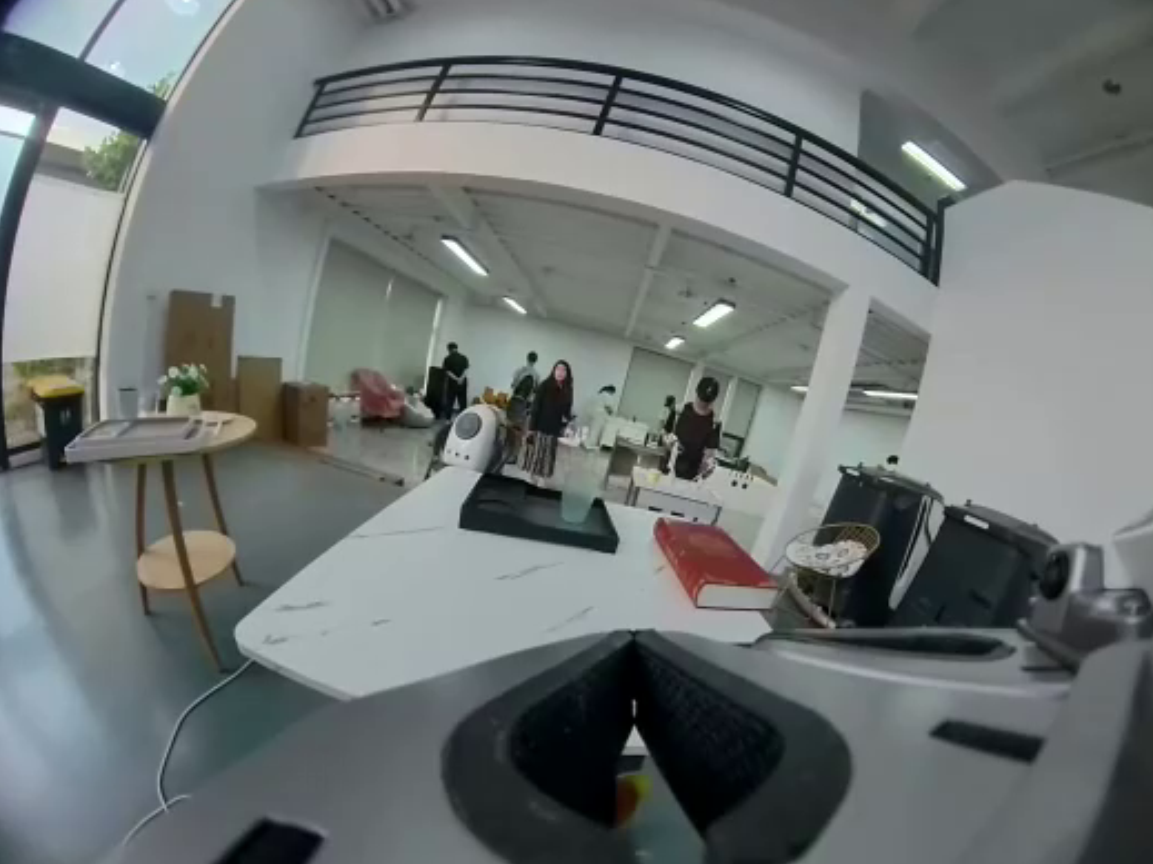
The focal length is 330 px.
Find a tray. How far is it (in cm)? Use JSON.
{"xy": [487, 509], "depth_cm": 62.0}
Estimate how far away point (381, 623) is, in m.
0.311
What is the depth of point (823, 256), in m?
2.010
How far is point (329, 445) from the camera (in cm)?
323.0
